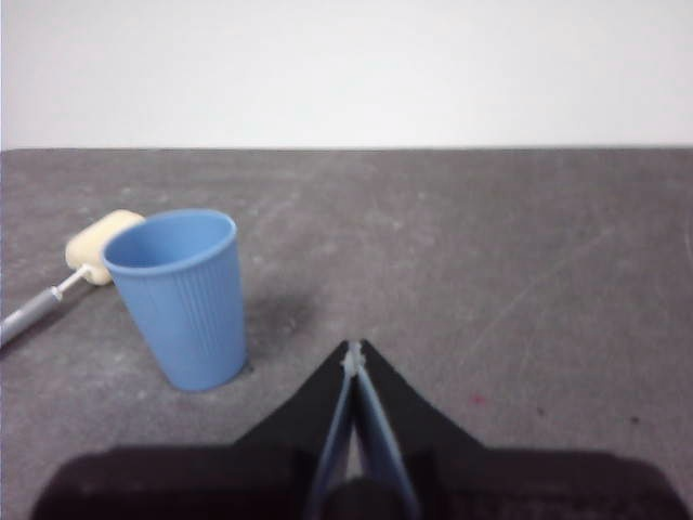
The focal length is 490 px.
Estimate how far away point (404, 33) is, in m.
0.682
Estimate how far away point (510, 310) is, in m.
0.386
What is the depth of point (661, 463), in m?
0.262
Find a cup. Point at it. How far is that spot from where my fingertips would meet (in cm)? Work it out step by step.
Where the fingertips would meet: pixel (354, 352), depth ≈ 13.4 cm
Cup: pixel (182, 296), depth ≈ 26.3 cm
Forward = object depth - fingertip depth = 26.3 - 13.4 = 12.9 cm
Right of the fingertips ≈ -9.3 cm
Down from the fingertips ≈ -0.6 cm
Straight-line distance = √(forward² + right² + down²) = √(12.9² + (-9.3)² + (-0.6)²) = 15.9 cm
